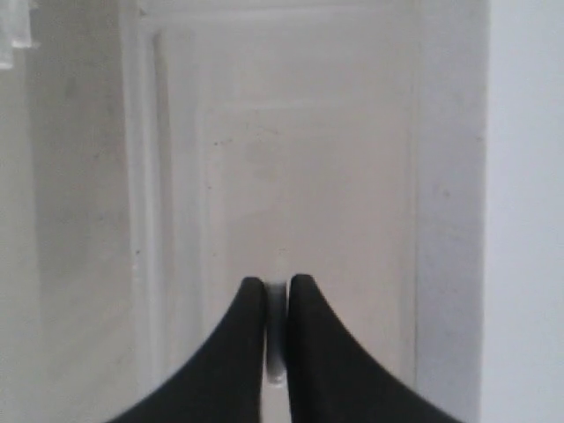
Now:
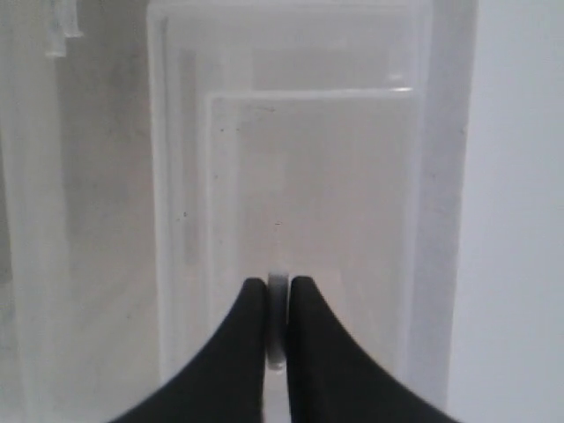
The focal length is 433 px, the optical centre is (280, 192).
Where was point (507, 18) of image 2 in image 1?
out of view
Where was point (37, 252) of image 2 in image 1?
out of view
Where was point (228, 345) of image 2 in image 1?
on the gripper
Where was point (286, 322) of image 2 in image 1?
on the gripper
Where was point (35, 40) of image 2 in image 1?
out of view
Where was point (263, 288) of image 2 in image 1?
on the gripper
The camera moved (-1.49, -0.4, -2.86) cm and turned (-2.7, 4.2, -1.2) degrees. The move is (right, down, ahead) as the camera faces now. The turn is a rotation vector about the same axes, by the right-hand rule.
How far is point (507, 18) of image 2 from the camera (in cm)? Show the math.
Match in image 1: out of view, so can't triangulate
Depth ≈ 13.7 cm
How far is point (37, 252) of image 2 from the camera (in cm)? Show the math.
Match in image 1: out of view, so can't triangulate
Depth ≈ 16.0 cm
